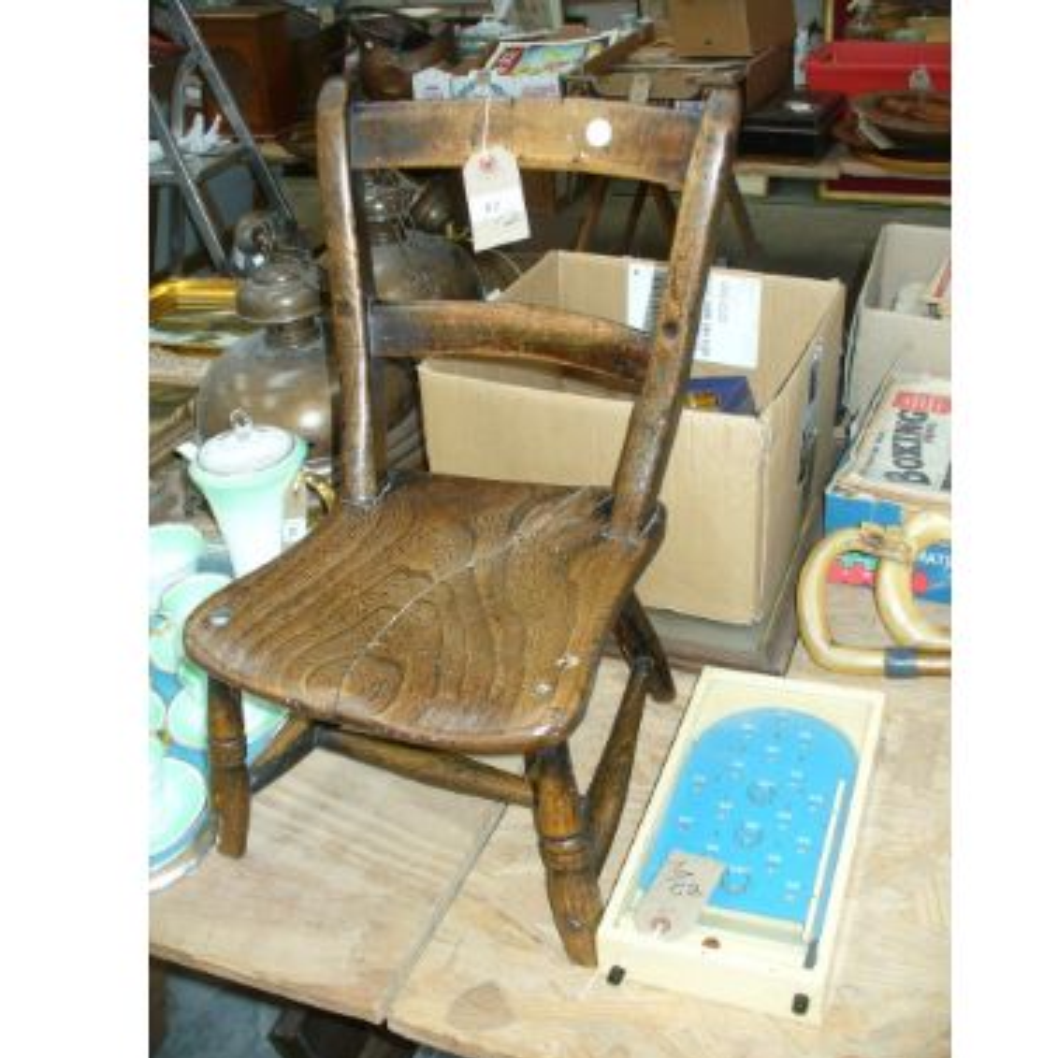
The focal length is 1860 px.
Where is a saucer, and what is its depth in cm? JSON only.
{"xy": [175, 809], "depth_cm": 142.8}
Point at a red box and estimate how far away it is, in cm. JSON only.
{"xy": [876, 65], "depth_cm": 322.9}
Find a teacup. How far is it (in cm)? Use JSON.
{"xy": [197, 717], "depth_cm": 149.2}
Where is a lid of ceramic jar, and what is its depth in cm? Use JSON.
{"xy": [245, 447], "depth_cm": 150.4}
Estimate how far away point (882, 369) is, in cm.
181.5
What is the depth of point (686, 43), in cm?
322.7
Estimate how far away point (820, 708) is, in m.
1.45
